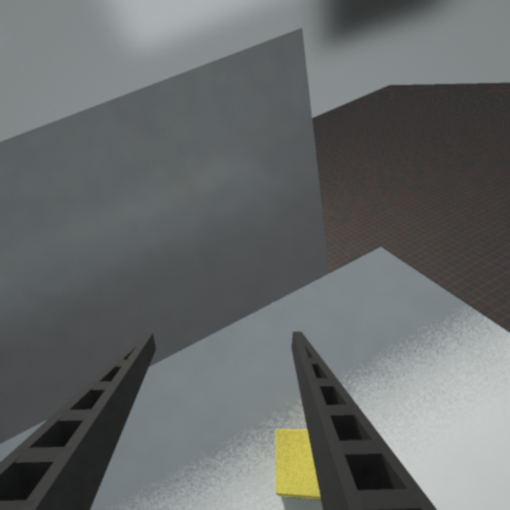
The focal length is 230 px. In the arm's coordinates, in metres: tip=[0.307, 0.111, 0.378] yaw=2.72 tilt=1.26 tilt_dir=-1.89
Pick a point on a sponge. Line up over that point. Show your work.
Sponge: at (294, 465)
Spot straight below the gripper: (307, 454)
Gap right in the image ≈ -0.017 m
Gap up in the image ≈ -0.010 m
Image right, in the arm's axes = (cos(yaw), sin(yaw)) = (cos(2.72), sin(2.72)) = (-0.912, 0.409)
Image up, in the arm's axes = (-sin(yaw), cos(yaw)) = (-0.409, -0.912)
Move = gap right × image right + gap up × image up = -0.017 × (-0.912, 0.409) + (-0.010) × (-0.409, -0.912) = (0.020, 0.002) m
Target = tip + move = (0.307, 0.111) + (0.020, 0.002) = (0.327, 0.113) m
Length of the move = √(0.020² + 0.002²) = 0.02010 m
Already lined up (within 0.02 m)? 0.02010 ≥ 0.02, so no
